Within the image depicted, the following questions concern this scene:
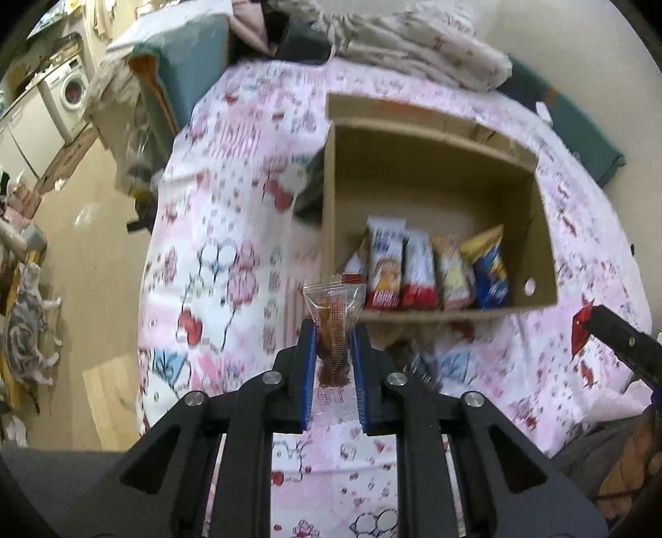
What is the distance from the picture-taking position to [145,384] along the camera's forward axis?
211 millimetres

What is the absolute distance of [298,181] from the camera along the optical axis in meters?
0.361

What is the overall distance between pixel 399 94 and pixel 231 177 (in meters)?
0.527

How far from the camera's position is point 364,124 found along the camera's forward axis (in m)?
0.225

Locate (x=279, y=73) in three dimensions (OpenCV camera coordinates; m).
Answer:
(-0.152, -0.550, 0.571)

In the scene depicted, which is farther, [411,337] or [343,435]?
[411,337]

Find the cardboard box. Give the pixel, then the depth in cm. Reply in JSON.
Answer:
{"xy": [435, 166], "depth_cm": 28.0}

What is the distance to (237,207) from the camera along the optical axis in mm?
333

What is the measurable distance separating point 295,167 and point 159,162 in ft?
1.288

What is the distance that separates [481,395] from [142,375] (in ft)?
1.066

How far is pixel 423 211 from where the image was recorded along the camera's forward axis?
1.064 feet

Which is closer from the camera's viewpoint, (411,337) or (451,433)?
(451,433)

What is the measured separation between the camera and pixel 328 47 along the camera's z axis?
0.676 metres

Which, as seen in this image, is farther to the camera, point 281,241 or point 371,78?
point 371,78

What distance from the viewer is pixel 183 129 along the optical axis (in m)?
0.384

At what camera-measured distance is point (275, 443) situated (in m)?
0.205

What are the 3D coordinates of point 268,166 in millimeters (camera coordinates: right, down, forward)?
(-101, -154, 369)

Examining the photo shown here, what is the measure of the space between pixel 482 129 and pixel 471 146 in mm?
202
